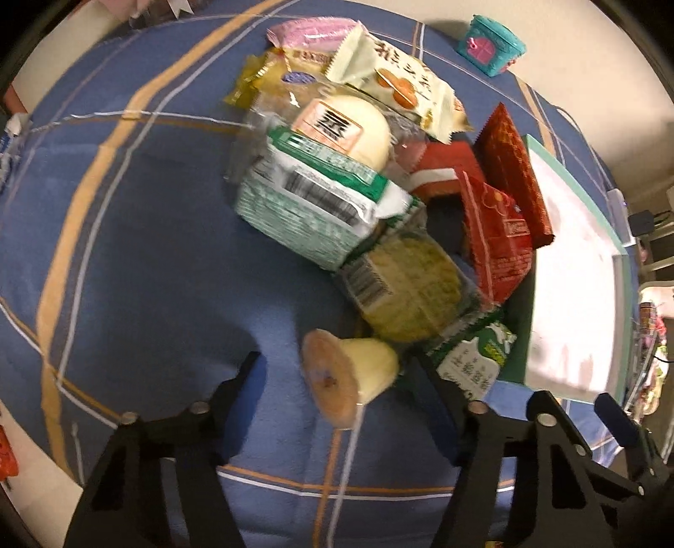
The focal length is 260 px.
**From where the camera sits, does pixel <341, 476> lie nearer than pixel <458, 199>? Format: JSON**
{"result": true}

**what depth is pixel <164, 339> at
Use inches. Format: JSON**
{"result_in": 4.7}

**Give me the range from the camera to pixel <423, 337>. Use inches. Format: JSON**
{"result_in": 4.8}

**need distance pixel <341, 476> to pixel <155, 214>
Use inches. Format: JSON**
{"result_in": 7.7}

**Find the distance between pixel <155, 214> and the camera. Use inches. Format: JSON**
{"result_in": 5.1}

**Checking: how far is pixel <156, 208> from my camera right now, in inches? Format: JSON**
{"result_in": 5.1}

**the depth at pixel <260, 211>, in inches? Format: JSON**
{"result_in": 4.4}

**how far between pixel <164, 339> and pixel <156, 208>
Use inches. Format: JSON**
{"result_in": 3.2}

